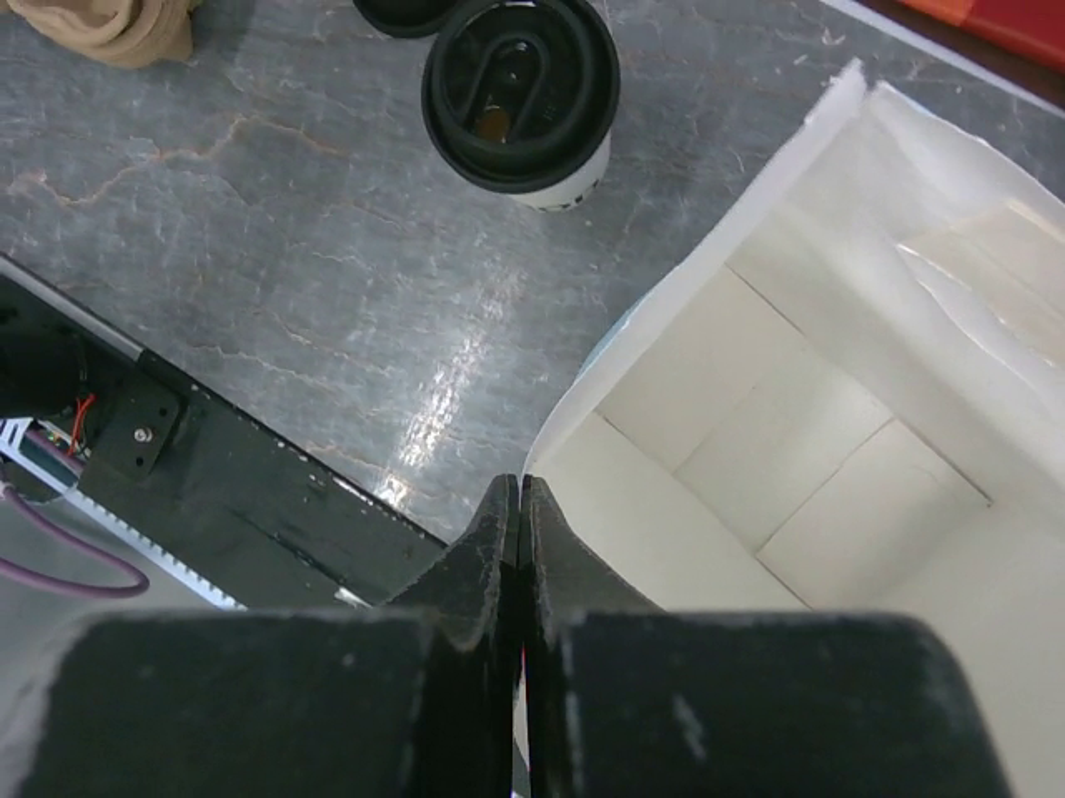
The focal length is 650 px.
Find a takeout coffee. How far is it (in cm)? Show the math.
Location: (520, 97)
Edge pixels: (421, 105), (618, 105)
Apparent span = 618 - 421 = 197 px
Physical span ≈ 8.8 cm
Distance = focal length · physical span / apparent span = 650 · 8.8 / 197 = 29.0 cm
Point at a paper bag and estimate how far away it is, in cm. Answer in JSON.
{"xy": [797, 416], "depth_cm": 34.8}
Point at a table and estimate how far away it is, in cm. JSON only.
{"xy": [250, 216], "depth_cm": 43.5}
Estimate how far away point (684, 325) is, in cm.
35.1
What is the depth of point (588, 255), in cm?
39.2
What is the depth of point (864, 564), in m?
0.346
